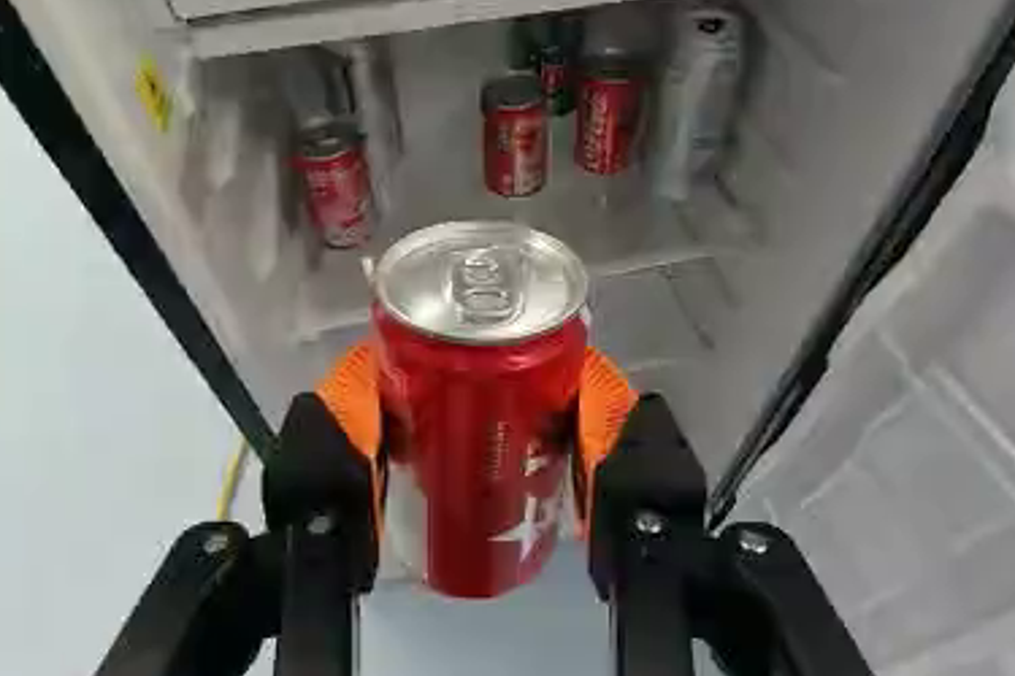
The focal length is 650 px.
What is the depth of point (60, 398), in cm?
91.6
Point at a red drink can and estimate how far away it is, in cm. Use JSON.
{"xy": [477, 415], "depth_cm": 16.5}
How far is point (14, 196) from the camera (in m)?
1.211
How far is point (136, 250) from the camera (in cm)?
31.2
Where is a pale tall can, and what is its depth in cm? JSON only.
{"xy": [694, 101], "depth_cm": 51.3}
